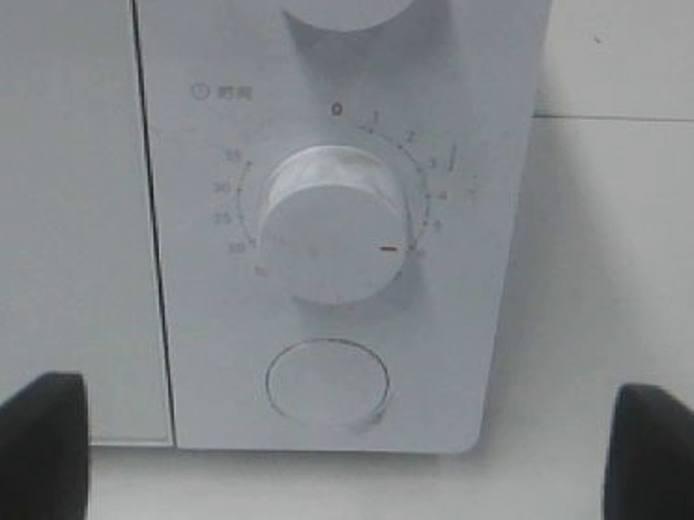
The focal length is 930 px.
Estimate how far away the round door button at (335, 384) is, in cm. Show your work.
Actual span ≈ 3.6 cm
Edges: (266, 384), (390, 384)
Span in the image = 390 - 266 = 124 px
Distance from the camera = focal length · actual span / span in the image = 930 · 3.6 / 124 = 27.0 cm
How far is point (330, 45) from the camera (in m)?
0.213
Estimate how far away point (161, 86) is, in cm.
21.9
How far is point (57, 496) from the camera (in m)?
0.099
